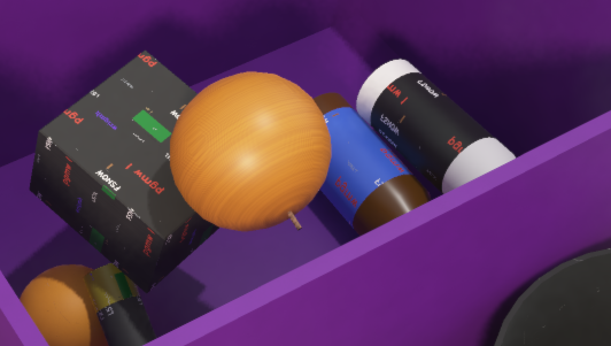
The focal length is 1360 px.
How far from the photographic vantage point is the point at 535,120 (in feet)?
2.867

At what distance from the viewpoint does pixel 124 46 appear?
2.860ft

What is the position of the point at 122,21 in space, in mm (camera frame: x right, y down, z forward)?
(-115, -95, 853)

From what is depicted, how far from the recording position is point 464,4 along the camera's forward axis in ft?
2.916

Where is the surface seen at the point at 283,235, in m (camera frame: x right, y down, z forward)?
(-0.014, 0.040, 0.869)

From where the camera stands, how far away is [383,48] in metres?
0.985

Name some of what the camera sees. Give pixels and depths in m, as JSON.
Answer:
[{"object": "bottle", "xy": [427, 127], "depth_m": 0.836}, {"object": "box", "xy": [122, 171], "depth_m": 0.706}, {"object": "battery", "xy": [118, 309], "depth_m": 0.735}]

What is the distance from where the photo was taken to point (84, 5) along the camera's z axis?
0.823 metres

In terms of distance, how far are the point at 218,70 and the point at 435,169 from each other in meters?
0.197

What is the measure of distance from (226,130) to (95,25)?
8.98 inches

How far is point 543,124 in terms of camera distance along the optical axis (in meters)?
0.869

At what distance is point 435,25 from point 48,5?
26.9 centimetres

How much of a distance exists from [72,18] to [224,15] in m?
0.123

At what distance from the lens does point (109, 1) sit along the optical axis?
0.834m

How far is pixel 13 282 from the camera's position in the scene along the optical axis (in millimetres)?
826
